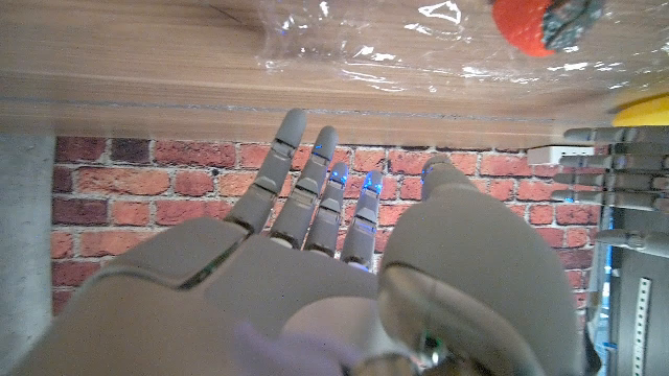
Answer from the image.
- How much distance separates the camera from the spot at (444, 112)?
A) 14.3 inches
B) 6.7 inches
- A)
- I'd like to know the distance between the spot at (547, 220) and the spot at (482, 185).
A) 5.6 inches
B) 10.0 inches
- B)
- what depth is the spot at (547, 220) at
A) 61.5 inches
B) 29.2 inches
- B)
